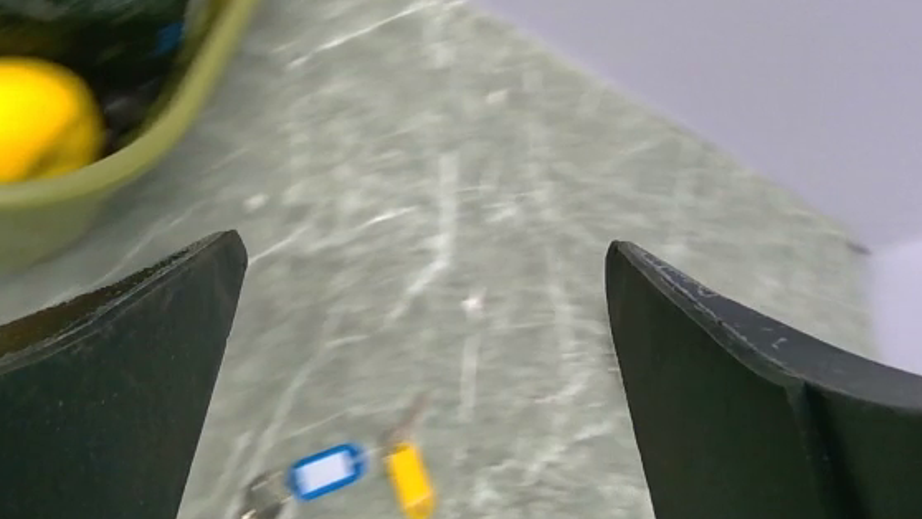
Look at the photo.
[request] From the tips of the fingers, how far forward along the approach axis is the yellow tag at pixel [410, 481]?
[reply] About 1.0in, forward only.
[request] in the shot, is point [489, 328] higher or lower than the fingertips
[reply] Point [489, 328] is lower in the shot.
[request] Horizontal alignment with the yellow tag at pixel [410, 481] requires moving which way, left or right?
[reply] It's left for the yellow tag at pixel [410, 481].
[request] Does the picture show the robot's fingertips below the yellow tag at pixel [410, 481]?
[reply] No.
